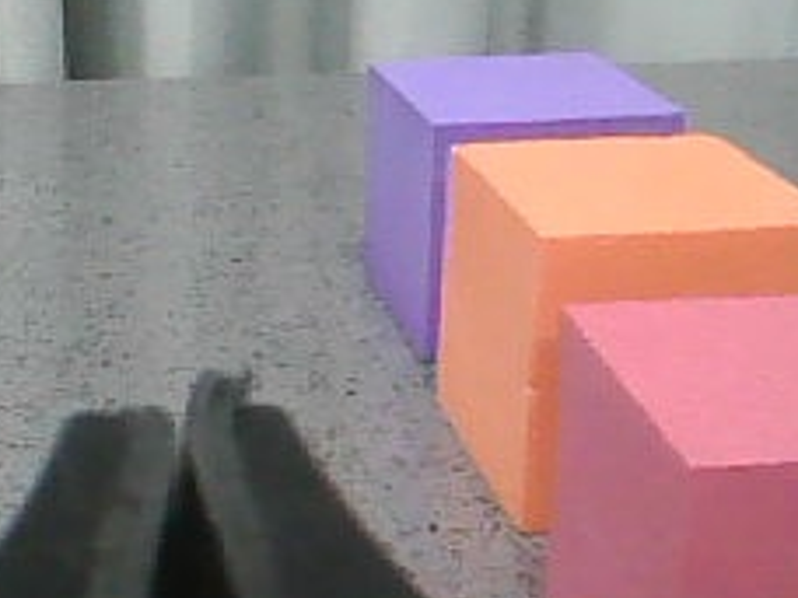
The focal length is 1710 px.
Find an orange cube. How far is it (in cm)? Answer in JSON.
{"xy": [561, 222], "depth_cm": 32.0}
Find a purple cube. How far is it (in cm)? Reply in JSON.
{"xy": [428, 106], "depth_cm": 40.4}
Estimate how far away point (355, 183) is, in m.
0.535
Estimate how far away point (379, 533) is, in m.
0.329
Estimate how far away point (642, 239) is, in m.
0.314
